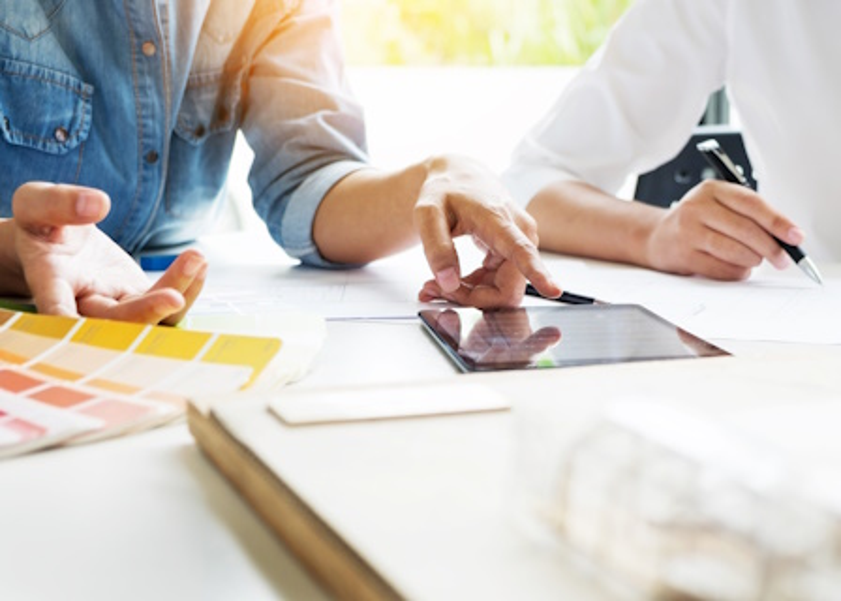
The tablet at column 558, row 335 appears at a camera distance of 122 cm.
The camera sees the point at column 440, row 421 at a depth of 94 cm.
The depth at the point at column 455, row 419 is 94 cm.
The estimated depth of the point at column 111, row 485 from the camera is 94 cm.
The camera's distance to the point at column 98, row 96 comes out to 177 cm.
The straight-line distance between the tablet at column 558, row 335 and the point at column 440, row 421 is 30 cm.
